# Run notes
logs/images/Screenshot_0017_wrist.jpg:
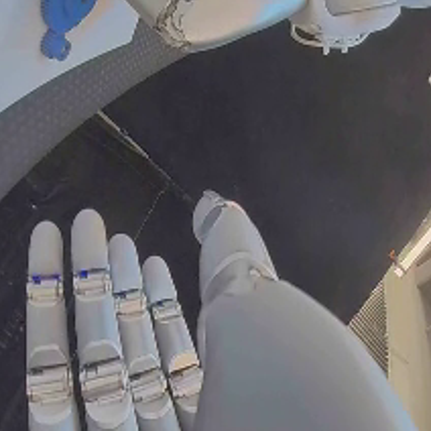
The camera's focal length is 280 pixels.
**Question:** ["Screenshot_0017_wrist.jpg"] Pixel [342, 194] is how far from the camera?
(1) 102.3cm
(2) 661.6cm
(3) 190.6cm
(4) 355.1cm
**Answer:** 1

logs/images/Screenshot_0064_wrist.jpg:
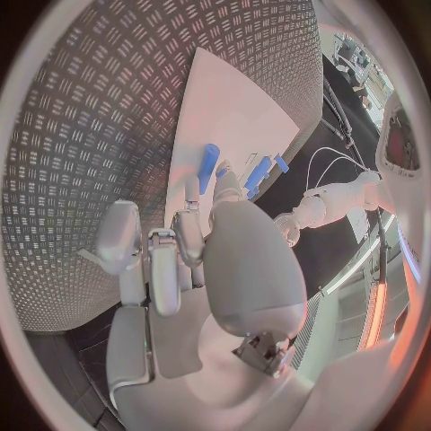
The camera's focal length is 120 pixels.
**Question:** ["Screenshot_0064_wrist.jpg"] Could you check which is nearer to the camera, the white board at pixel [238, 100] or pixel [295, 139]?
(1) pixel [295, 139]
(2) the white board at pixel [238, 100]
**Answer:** 2

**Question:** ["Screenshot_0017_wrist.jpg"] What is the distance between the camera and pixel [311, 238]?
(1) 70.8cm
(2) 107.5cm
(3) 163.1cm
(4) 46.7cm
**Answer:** 2

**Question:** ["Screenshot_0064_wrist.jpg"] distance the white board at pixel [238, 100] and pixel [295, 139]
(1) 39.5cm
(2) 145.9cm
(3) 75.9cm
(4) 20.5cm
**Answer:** 1

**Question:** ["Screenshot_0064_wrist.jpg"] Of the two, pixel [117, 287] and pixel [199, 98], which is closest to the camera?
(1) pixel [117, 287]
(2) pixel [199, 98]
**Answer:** 2

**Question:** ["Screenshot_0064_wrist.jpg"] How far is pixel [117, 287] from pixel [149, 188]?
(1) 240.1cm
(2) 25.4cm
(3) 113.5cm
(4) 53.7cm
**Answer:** 2

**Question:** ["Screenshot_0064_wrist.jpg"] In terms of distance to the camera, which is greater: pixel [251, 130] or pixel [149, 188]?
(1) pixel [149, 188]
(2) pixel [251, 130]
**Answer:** 2

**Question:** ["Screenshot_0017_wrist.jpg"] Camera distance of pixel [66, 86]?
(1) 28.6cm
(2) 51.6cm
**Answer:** 1

